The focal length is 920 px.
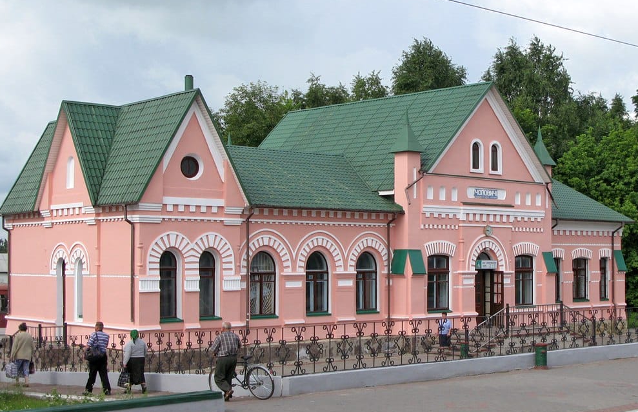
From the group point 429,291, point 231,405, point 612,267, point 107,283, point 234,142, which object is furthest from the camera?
point 234,142

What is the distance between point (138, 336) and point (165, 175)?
185 inches

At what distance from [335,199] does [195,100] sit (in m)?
5.64

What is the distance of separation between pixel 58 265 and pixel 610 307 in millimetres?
20952

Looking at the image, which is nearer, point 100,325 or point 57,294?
point 100,325

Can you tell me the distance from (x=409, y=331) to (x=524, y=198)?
22.1 ft

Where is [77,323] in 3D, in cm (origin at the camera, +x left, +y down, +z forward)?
(649, 316, 2478)

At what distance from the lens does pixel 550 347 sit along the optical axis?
25.1 metres

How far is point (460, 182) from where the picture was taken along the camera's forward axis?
29.1 metres

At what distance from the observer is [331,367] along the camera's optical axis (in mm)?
21878

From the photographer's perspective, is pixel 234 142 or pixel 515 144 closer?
pixel 515 144

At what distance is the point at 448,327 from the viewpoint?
83.2 feet

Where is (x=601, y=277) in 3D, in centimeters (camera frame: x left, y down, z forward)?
(-1096, 278, 3586)

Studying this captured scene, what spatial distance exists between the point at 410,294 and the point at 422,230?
6.66 ft

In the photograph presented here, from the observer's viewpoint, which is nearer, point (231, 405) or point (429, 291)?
point (231, 405)

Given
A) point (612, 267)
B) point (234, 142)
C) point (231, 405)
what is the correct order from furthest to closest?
point (234, 142), point (612, 267), point (231, 405)

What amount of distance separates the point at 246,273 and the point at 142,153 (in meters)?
4.26

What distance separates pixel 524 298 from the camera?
103 ft

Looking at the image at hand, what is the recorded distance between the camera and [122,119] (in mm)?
25522

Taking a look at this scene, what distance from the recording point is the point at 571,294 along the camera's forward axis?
3420cm

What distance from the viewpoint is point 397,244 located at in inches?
1113

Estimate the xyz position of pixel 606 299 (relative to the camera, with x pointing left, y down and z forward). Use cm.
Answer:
(-1108, 361, 3568)

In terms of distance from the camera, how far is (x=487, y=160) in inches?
1178
